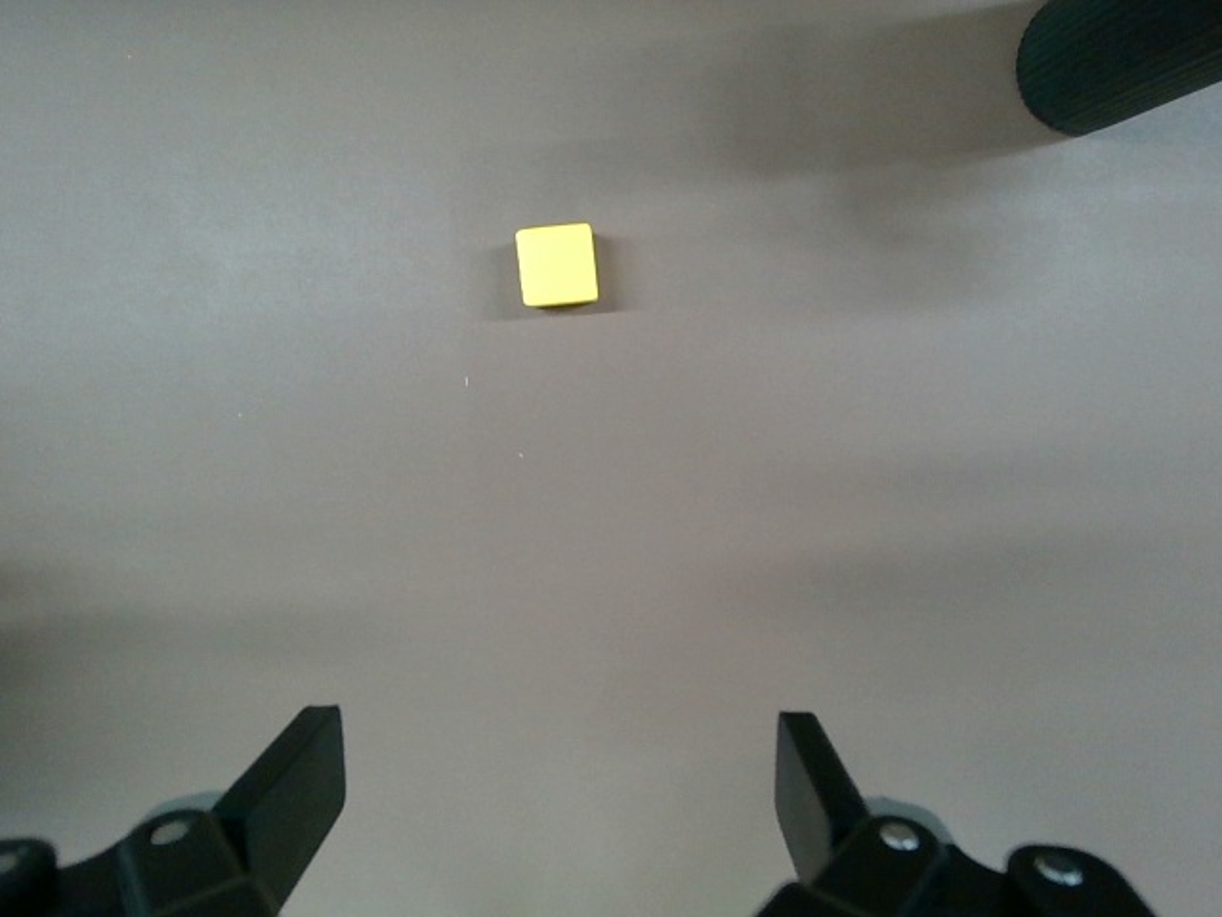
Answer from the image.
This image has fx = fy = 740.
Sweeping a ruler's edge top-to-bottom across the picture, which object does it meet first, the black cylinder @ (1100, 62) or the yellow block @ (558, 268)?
The black cylinder
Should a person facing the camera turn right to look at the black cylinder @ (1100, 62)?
No
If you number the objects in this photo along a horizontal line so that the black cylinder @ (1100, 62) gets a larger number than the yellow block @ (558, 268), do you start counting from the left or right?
Left
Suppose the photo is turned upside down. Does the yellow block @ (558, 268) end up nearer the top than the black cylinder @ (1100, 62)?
Yes
